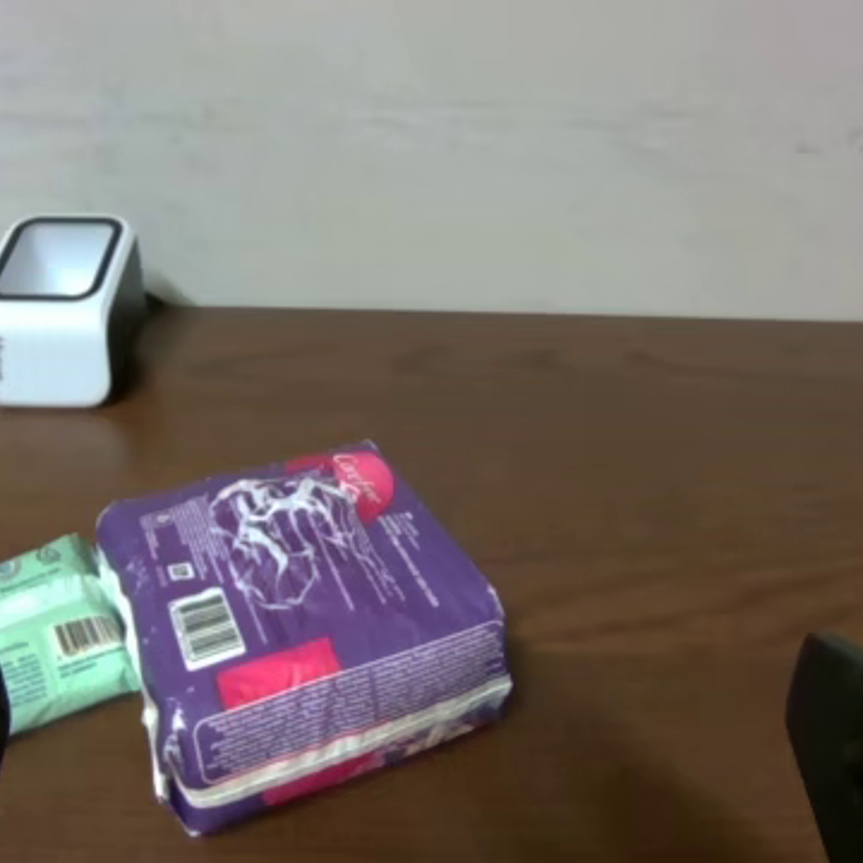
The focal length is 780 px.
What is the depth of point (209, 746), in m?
0.224
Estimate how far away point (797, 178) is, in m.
0.538
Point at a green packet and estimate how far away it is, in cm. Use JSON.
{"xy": [34, 602], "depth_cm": 28.5}
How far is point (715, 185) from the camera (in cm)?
54.3
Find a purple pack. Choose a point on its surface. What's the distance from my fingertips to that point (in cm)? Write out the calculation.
Where the fingertips would meet: pixel (384, 714), depth ≈ 9.5 cm
Purple pack: pixel (315, 626), depth ≈ 23.9 cm
Ahead = object depth − fingertip depth = 23.9 − 9.5 = 14.4 cm
Right of the fingertips ≈ -2.2 cm
Down from the fingertips ≈ 2.6 cm
Distance = √(ahead² + right² + down²) = √(14.4² + (-2.2)² + 2.6²) = 14.8 cm
